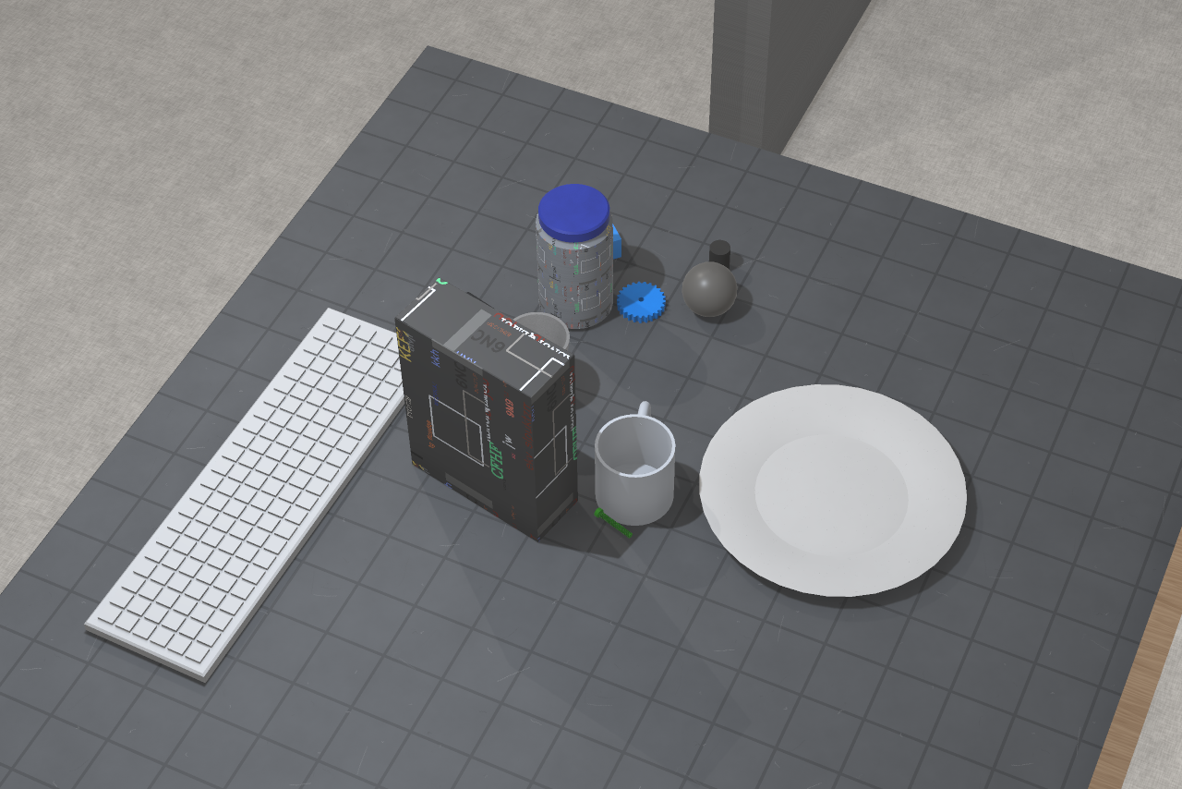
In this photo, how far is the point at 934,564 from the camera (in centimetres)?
196.3

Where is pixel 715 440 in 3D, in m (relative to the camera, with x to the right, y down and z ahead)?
(0.121, 0.045, 2.060)

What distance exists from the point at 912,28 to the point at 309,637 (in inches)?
77.88

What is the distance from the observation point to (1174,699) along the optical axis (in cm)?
270.3

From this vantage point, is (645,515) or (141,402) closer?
(645,515)

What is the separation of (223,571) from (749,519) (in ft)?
1.629

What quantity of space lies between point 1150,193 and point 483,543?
1673 mm

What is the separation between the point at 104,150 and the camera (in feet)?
11.068

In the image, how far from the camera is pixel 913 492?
6.661 ft

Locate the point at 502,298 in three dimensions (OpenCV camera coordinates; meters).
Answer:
(-0.092, -0.100, 2.205)

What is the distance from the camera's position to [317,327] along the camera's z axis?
216.3cm

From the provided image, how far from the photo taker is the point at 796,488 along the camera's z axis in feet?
6.684

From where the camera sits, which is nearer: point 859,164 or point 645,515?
point 645,515

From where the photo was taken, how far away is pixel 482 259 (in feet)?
7.355

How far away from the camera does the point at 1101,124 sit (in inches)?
133.46

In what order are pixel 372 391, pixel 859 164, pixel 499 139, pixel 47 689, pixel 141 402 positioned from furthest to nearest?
1. pixel 859 164
2. pixel 141 402
3. pixel 499 139
4. pixel 372 391
5. pixel 47 689

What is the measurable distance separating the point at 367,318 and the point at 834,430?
1.629 ft
